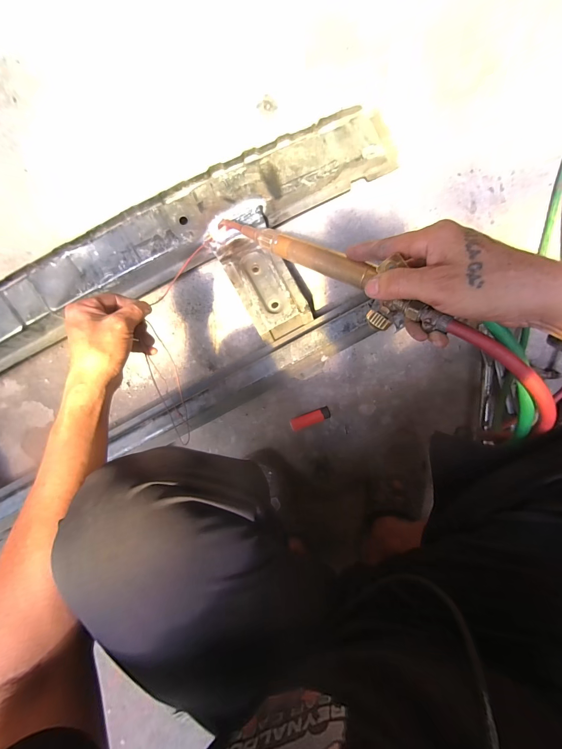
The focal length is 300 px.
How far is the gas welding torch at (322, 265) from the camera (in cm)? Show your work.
Endpoints: (224, 219), (446, 326)
Actual size ≈ 26.9 cm
Size in pixels = √((446 - 224)² + (326 - 219)²) = 246 px
Depth = focal length · actual size / size in pixels = 300 · 26.9 / 246 = 32.8 cm
